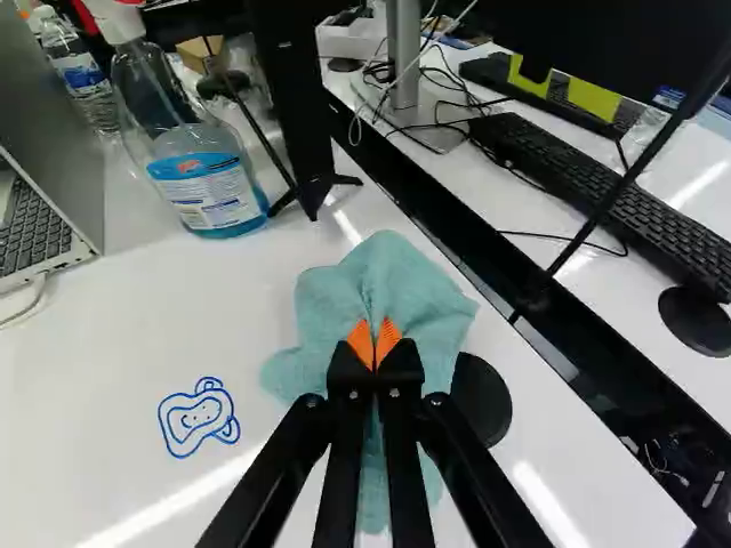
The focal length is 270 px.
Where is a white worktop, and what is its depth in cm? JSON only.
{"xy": [104, 343], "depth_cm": 29.2}
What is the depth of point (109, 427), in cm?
24.7
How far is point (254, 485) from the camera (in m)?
0.090
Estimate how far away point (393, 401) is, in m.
0.125
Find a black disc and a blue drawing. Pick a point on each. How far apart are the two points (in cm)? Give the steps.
Black disc: at (484, 400), depth ~ 26.0 cm
Blue drawing: at (198, 416), depth ~ 25.4 cm
Difference across the image ~ 27.1 cm
Depth difference = 26.0 - 25.4 = 0.6 cm
Straight-line distance = sqrt(difference across the image**2 + depth difference**2) = sqrt(27.1**2 + 0.6**2) = 27.1 cm
